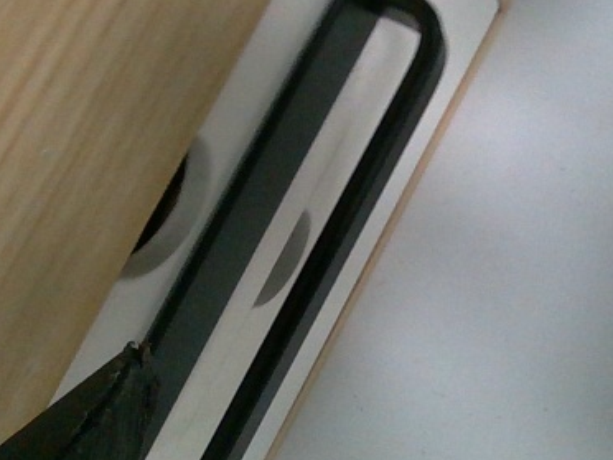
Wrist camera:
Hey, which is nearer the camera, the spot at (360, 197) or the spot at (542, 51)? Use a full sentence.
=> Between the spot at (360, 197) and the spot at (542, 51), the one more in the foreground is the spot at (360, 197).
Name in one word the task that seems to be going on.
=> Unclear
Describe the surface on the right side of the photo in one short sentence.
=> It is a plain, smooth, pale grey surface.
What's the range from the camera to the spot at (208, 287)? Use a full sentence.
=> In camera coordinates, the spot at (208, 287) has a depth of 18.8 cm.
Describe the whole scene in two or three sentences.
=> A close, tilted view shows a light wood-grained surface filling the upper left, beside a pale panel with a long black-edged slot or frame running diagonally. A round dark opening is partly hidden by the wood, and a grey half-oval shape shows inside the black edging. A plain pale grey surface fills the right side, and a dark, rough-looking tip pokes in at the lower left.
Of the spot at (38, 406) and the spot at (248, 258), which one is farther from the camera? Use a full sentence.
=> Checking the spot at (248, 258) against the spot at (38, 406), the farther from the camera turns out to be the spot at (248, 258).
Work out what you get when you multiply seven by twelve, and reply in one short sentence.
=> Seven times twelve is eighty-four.
